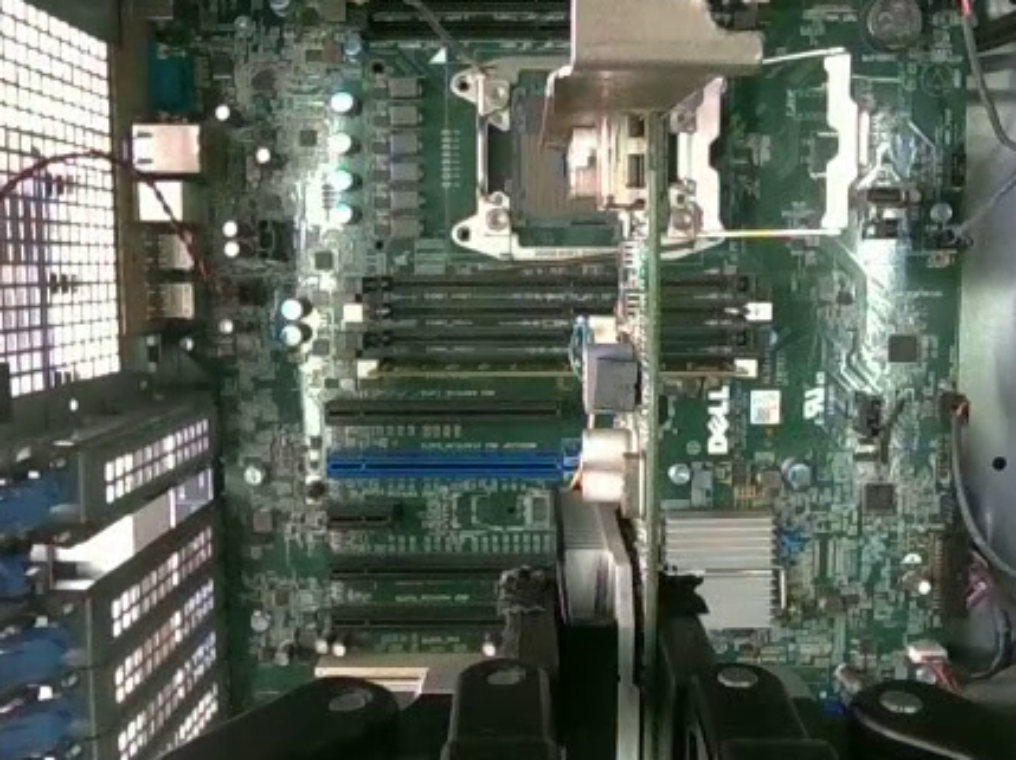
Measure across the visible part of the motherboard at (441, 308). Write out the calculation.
Actual size ≈ 30.2 cm
Edges: (152, 308), (955, 308)
Apparent size = 955 − 152 = 803 px
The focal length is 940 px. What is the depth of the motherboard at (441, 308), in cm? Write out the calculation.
Depth = focal length × actual size / apparent size = 940 × 30.2 / 803 = 35.4 cm
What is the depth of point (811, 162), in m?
0.352
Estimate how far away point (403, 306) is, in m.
0.352
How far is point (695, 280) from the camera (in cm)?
35.3
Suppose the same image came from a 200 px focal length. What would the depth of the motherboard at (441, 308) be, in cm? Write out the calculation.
Depth = focal length × actual size / apparent size = 200 × 30.2 / 803 = 7.5 cm
